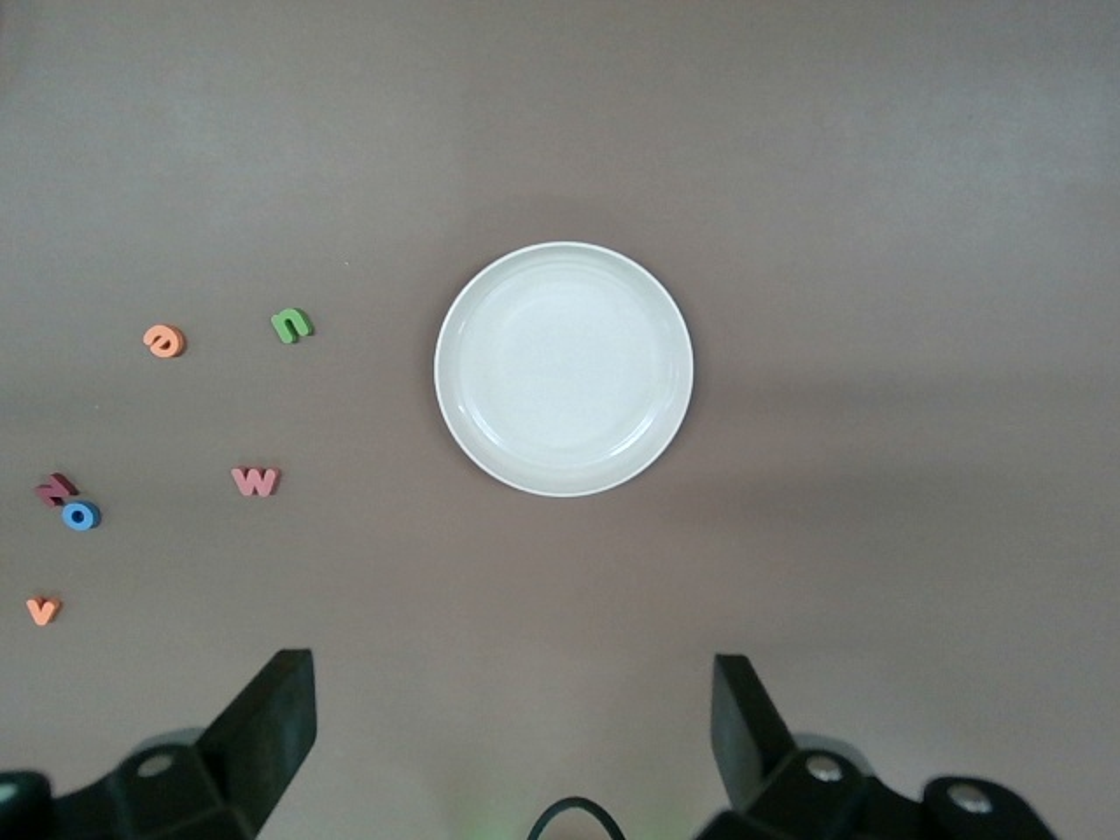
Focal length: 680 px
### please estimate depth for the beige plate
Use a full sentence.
Looking through the camera, the beige plate is about 54 centimeters away.

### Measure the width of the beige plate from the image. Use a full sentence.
In reality, the beige plate is 20 centimeters wide.

